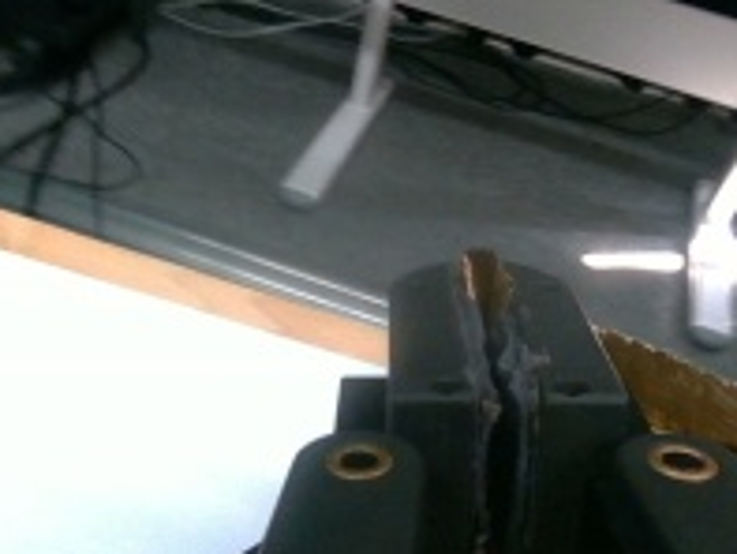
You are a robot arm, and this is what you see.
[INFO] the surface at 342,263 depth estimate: 135.7 centimetres.
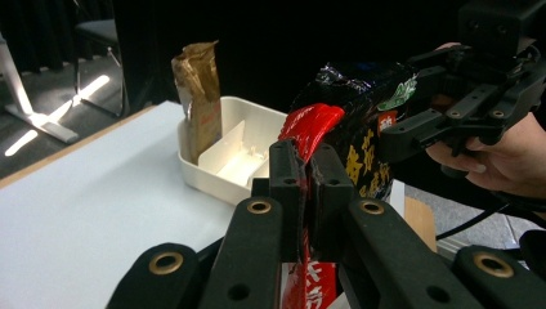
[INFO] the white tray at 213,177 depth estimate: 36.2 centimetres.
